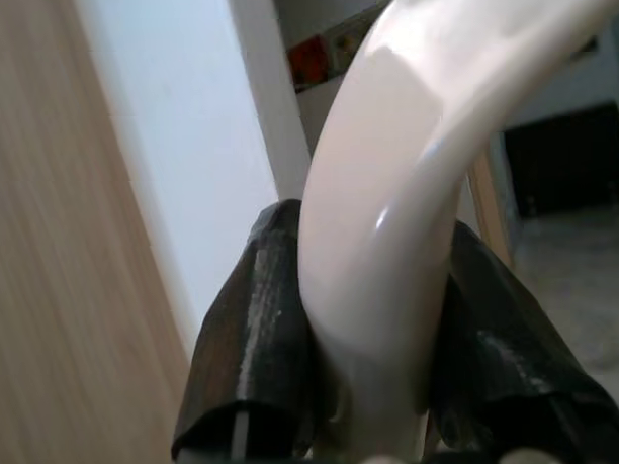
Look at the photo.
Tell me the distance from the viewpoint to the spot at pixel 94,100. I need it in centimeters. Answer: Approximately 102.8 centimeters.
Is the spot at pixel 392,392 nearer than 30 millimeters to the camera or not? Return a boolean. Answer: False
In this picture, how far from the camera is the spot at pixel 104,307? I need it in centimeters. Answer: Approximately 96.7 centimeters.
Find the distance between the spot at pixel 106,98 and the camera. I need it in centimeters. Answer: Approximately 97.9 centimeters.
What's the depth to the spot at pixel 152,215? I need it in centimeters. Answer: Approximately 100.4 centimeters.
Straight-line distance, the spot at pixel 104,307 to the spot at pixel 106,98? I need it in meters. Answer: Approximately 0.501 meters.
